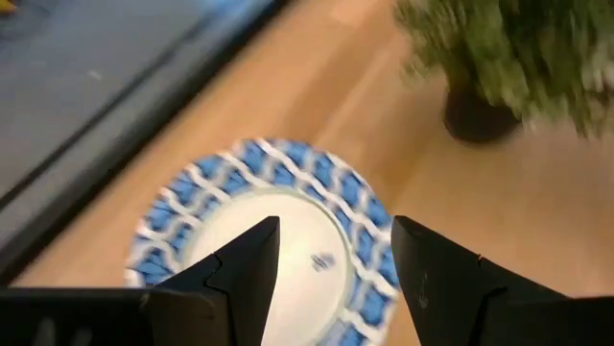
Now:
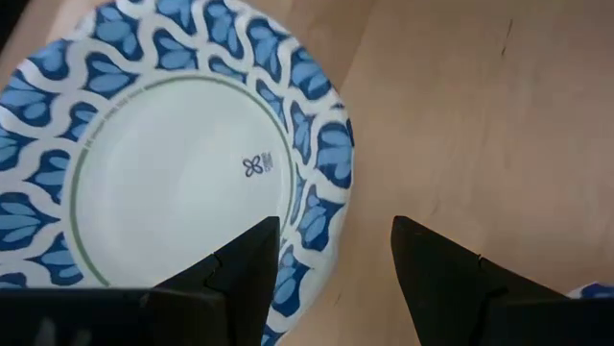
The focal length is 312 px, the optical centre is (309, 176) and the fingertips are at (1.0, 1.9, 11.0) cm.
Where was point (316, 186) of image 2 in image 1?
[377, 286]
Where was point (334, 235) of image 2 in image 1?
[387, 320]
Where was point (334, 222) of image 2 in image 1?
[388, 310]
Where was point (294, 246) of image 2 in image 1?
[355, 324]
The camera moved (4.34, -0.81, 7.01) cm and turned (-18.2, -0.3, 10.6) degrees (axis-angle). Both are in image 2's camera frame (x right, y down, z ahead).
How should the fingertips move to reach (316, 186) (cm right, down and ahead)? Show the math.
Match in image 1: (377, 286)
Lens distortion: small
With the camera's turn undone = (377, 286) rotated by (18.2, 0.3, -10.6) degrees = (384, 170)
Shift in x = 384 - 316 = 68 px
Pixels from centre = 384 - 309 = 75 px
Depth = (focal length * move right - pixels from centre * move ahead) / shift = (312 * 4.34 - 75 * 7.01) / 68 = (1354.08 - 525.75) / 68 = 828.33 / 68 = 12.2 cm
Right of the camera = (x - centre x) * depth / focal length = (316 - 309) * 12.2 / 312 = 0.3 cm
Down from the camera = (y - centre y) * depth / focal length = (186 - 176) * 12.2 / 312 = 0.4 cm
From the fingertips = (right, down, depth) - fingertips = (0.3, 0.4, 12.2) - (1.0, 1.9, 11.0) = (-0.7, -1.5, 1.2) cm
Between the fingers? no
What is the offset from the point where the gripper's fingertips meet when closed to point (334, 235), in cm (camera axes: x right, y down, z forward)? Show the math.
Match in image 1: (387, 320)
Lens distortion: small
With the camera's turn undone = (387, 320) rotated by (18.2, 0.3, -10.6) degrees = (397, 197)
Shift in x = 397 - 334 = 63 px
Pixels from centre = 397 - 309 = 88 px
Depth = (focal length * move right - pixels from centre * move ahead) / shift = (312 * 4.34 - 88 * 7.01) / 63 = (1354.08 - 616.88) / 63 = 737.2 / 63 = 11.7 cm
Right of the camera = (x - centre x) * depth / focal length = (334 - 309) * 11.7 / 312 = 0.9 cm
Down from the camera = (y - centre y) * depth / focal length = (235 - 176) * 11.7 / 312 = 2.2 cm
From the fingertips = (right, down, depth) - fingertips = (0.9, 2.2, 11.7) - (1.0, 1.9, 11.0) = (-0.1, 0.3, 0.7) cm
Between the fingers? yes
